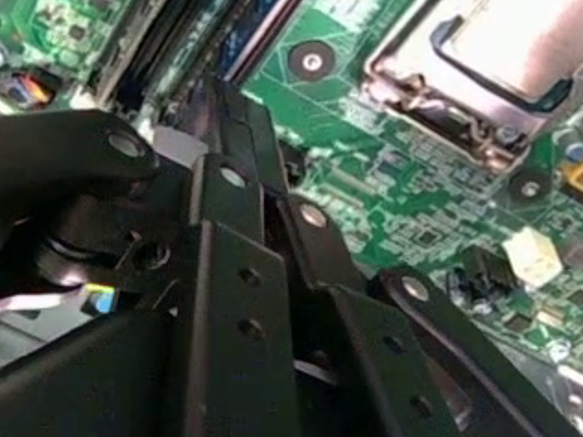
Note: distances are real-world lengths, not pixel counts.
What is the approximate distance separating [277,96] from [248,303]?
11.8 cm

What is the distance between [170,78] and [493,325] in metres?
0.140

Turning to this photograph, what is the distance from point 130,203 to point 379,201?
0.401ft

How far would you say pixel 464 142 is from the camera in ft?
0.686

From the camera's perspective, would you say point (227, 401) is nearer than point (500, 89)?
Yes

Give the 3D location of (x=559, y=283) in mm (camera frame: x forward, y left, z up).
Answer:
(247, -83, -20)

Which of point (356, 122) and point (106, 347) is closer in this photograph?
point (106, 347)

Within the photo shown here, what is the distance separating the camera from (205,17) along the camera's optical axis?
181mm

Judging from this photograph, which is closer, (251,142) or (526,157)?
(251,142)

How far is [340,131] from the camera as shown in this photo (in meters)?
0.208

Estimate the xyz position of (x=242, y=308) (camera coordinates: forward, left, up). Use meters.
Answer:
(0.089, 0.006, -0.011)

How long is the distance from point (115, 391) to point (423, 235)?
0.168m

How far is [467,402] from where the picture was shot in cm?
11.4

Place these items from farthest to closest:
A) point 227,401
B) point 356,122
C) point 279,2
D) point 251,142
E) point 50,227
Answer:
point 356,122
point 279,2
point 251,142
point 50,227
point 227,401

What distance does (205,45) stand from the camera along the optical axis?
18.6cm

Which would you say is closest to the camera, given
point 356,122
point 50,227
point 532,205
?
point 50,227

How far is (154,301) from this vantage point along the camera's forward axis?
0.101 m

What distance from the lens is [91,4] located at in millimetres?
179

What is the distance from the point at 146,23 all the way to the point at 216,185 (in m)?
0.064

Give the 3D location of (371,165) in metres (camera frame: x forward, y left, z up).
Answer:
(0.215, -0.022, 0.016)

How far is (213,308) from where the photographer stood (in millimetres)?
85

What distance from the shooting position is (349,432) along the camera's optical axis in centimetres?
9.1

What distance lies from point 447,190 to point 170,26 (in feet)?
0.311
